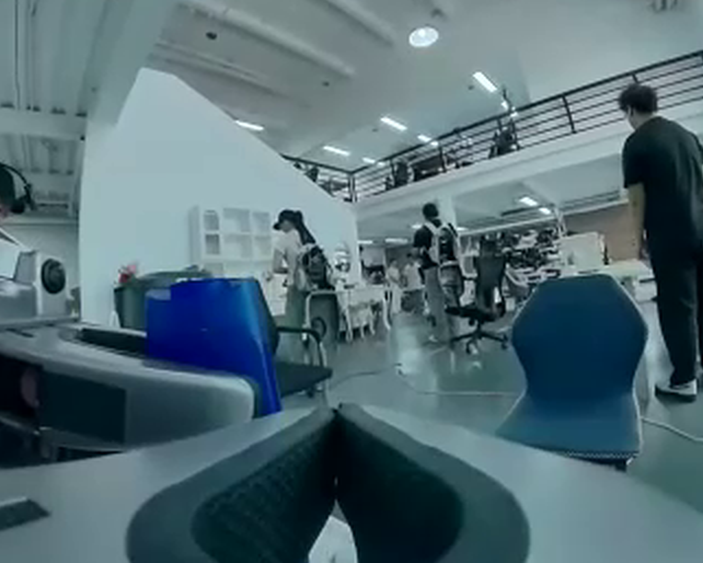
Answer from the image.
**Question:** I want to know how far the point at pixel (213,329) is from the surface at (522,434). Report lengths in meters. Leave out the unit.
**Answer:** 0.986

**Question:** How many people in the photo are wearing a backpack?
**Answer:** Two people are wearing backpacks.

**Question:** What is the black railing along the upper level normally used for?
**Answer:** Stopping people from falling

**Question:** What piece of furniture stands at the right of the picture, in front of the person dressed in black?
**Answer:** A blue chair

